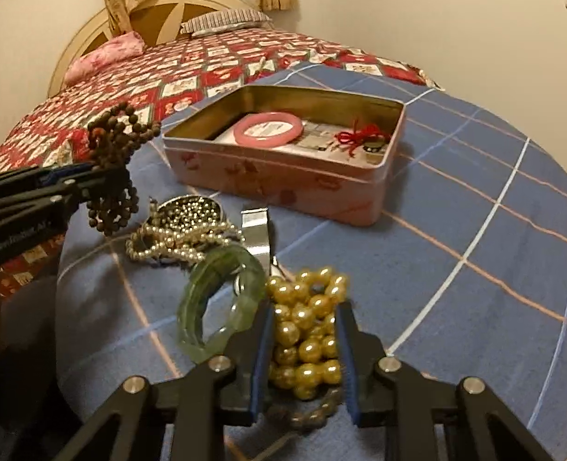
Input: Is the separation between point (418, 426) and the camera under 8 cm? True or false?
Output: true
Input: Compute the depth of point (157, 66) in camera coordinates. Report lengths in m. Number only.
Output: 0.889
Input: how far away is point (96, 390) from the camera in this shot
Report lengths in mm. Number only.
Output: 117
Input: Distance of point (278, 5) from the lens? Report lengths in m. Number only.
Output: 1.770
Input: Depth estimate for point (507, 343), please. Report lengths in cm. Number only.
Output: 11.7
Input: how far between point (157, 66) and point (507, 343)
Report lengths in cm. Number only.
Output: 121.6
